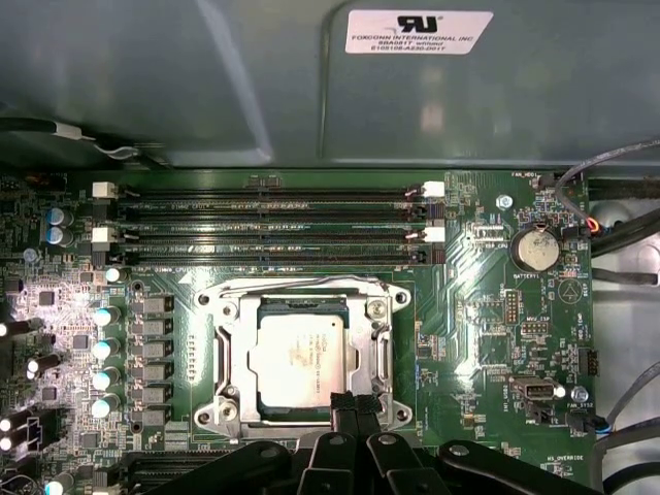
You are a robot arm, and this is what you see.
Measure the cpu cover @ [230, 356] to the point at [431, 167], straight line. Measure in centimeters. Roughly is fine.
They're about 13 centimeters apart.
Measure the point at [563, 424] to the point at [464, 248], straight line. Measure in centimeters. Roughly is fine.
They're about 10 centimeters apart.
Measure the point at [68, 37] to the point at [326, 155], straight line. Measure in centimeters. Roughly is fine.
They're about 10 centimeters apart.
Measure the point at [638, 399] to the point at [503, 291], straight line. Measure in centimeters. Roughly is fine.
They're about 10 centimeters apart.
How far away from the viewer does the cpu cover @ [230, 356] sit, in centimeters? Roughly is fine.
The cpu cover @ [230, 356] sits about 19 centimeters away.
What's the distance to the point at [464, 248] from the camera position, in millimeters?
Depth: 199 millimeters.
